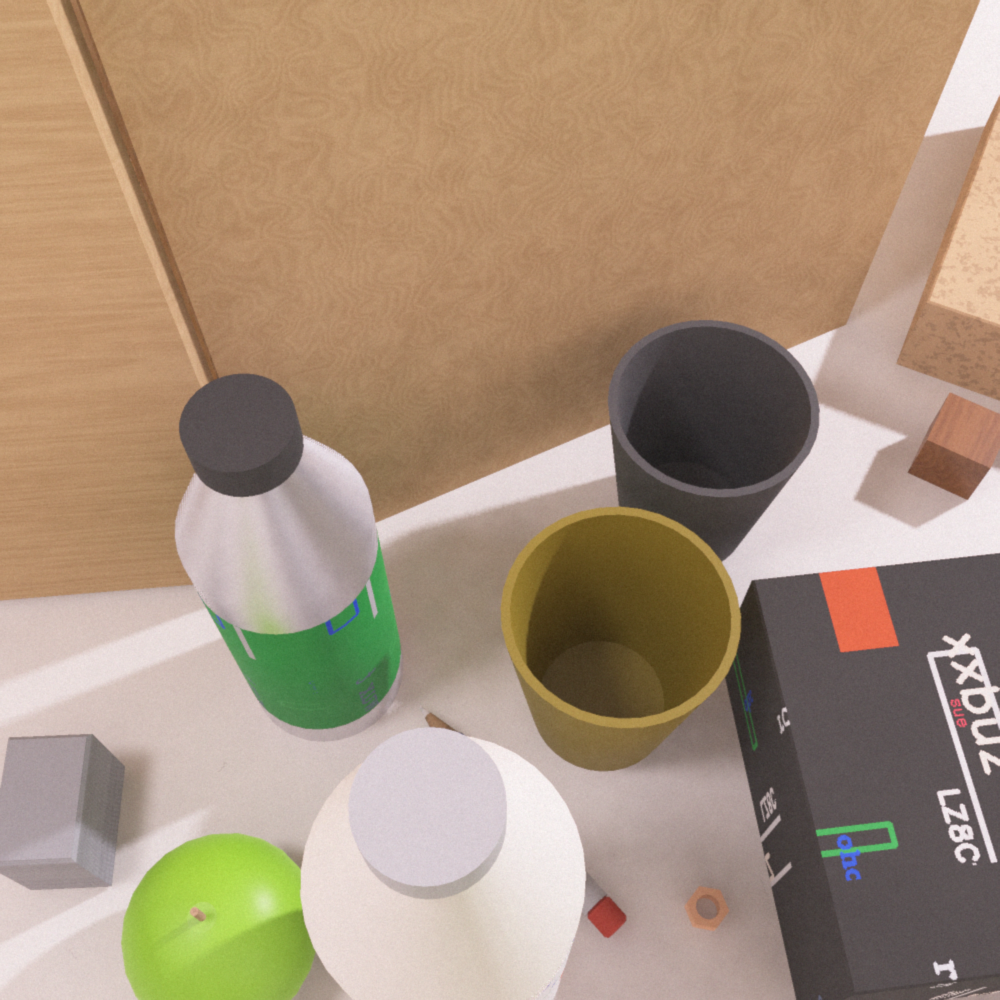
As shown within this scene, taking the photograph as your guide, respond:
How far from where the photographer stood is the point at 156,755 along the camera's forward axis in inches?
17.44

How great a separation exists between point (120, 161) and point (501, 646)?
0.245m

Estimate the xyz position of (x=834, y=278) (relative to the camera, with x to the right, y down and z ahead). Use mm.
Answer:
(141, -93, 497)

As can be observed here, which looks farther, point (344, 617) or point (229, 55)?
point (344, 617)

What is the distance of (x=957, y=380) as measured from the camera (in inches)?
20.39

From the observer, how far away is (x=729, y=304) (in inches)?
18.68

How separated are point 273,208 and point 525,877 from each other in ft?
0.608

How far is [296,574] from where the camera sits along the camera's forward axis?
1.086ft

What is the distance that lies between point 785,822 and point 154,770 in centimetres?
22.9

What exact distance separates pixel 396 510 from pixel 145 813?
151mm

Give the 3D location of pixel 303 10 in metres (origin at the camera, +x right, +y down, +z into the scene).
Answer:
(-0.045, -0.113, 0.273)

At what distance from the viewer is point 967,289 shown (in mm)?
490

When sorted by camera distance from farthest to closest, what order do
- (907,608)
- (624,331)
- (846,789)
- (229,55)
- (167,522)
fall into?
(624,331)
(167,522)
(907,608)
(846,789)
(229,55)

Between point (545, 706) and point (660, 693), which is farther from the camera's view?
point (660, 693)

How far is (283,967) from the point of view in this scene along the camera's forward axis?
1.200 feet

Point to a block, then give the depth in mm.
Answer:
(59, 812), 390 mm

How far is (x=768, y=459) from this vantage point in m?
0.457

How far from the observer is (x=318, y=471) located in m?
0.327
